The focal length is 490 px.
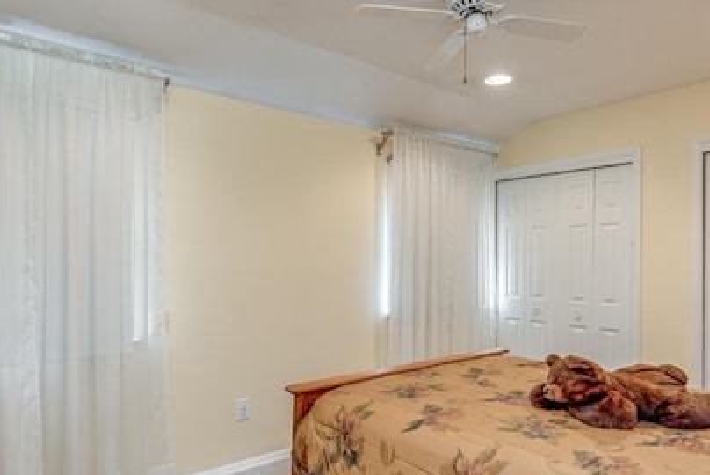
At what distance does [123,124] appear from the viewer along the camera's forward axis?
262 centimetres

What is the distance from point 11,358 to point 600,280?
365 centimetres

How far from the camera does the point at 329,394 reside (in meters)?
2.23

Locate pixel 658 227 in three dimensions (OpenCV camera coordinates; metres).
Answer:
(2.07, -0.06, 3.28)

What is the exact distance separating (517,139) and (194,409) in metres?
3.26

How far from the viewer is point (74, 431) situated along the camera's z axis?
237cm

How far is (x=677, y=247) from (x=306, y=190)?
251 centimetres

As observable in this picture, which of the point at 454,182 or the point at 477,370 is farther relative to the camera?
the point at 454,182

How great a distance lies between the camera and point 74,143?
2465 mm

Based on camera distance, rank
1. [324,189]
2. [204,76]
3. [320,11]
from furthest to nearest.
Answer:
[324,189], [204,76], [320,11]

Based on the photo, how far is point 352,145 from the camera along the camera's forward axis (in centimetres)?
371

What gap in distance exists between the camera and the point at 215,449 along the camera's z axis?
9.73 feet

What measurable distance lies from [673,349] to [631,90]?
174cm

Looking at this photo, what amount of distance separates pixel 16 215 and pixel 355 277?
2.10m

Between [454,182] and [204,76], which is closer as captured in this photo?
[204,76]

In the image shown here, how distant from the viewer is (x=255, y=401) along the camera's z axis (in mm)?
3158

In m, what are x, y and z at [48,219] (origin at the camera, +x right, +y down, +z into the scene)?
(-1.45, -0.08, 2.40)

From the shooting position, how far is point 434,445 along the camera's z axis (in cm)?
166

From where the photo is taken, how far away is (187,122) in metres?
2.97

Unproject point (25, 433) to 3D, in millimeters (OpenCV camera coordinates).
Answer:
(-1502, 900, 2259)

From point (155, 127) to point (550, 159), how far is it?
9.53 ft

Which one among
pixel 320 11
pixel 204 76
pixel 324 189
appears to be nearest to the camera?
pixel 320 11

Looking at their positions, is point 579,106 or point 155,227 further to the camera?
point 579,106
